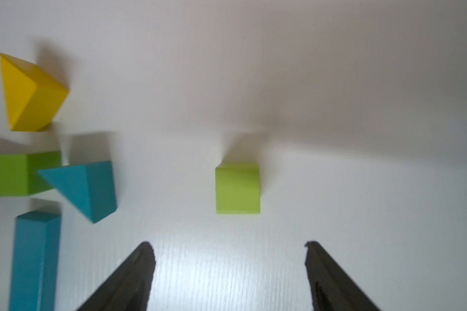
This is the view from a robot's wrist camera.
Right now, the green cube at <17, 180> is 16.8 cm from the gripper tips.
